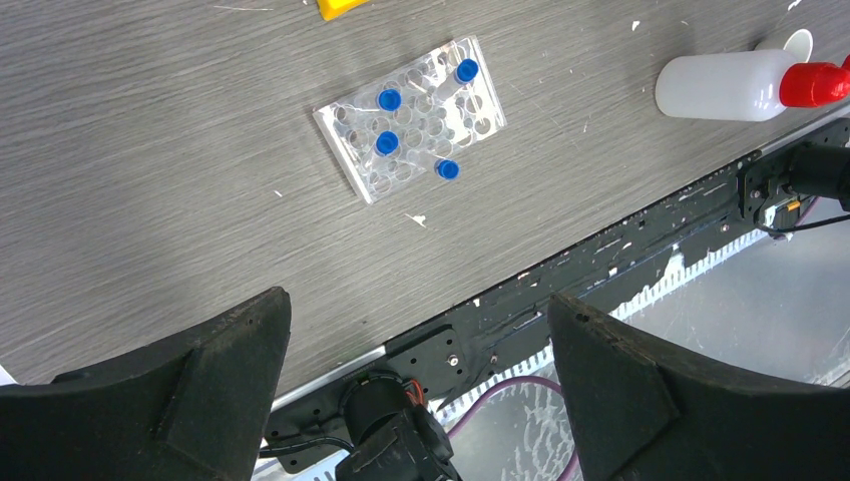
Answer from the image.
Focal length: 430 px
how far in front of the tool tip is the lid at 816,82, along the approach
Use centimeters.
22.2
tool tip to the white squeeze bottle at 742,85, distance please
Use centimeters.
37.9
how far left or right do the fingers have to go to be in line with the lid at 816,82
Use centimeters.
right: 30.2
